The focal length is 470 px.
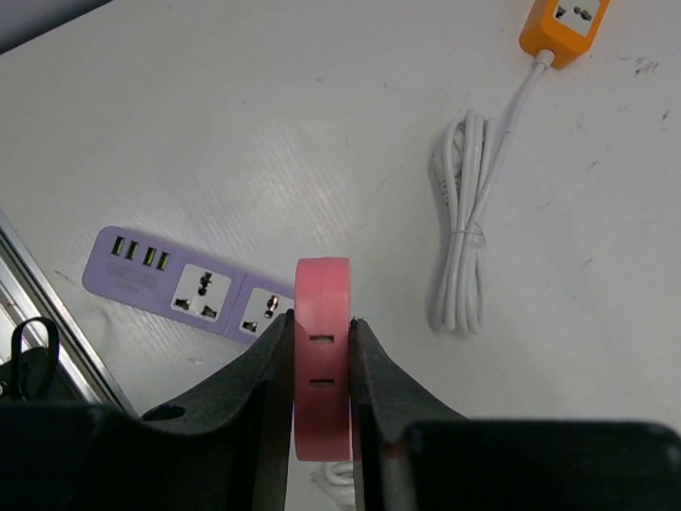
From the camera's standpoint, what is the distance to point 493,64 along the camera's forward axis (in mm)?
403

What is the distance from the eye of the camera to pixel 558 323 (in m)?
0.409

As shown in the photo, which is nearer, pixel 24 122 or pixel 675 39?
pixel 24 122

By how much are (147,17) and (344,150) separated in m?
0.177

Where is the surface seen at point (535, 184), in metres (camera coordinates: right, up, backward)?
(0.169, 0.061, -0.408)

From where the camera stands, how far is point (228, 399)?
8.2cm

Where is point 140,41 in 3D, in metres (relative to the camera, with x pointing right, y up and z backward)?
(-0.150, 0.160, -0.357)

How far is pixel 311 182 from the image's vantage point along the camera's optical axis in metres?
0.376

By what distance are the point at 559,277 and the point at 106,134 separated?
15.19 inches

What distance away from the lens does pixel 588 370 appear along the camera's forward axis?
41.3cm

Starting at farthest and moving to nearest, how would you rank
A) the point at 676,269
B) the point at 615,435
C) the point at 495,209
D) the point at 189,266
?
the point at 676,269 > the point at 495,209 > the point at 189,266 > the point at 615,435

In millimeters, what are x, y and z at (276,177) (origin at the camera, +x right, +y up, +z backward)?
(-50, 60, -371)

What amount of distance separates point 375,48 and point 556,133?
0.568ft

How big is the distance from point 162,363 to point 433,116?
292 millimetres

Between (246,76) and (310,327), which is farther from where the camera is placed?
(246,76)

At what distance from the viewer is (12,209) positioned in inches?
13.41

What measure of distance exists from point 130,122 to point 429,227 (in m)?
0.245

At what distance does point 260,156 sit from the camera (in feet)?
1.213

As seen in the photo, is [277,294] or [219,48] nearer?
[277,294]

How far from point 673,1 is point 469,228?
304 mm

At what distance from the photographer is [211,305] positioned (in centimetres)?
33.2

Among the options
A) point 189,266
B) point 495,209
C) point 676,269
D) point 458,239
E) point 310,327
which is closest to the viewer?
point 310,327

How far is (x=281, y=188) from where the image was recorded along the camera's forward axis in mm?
372
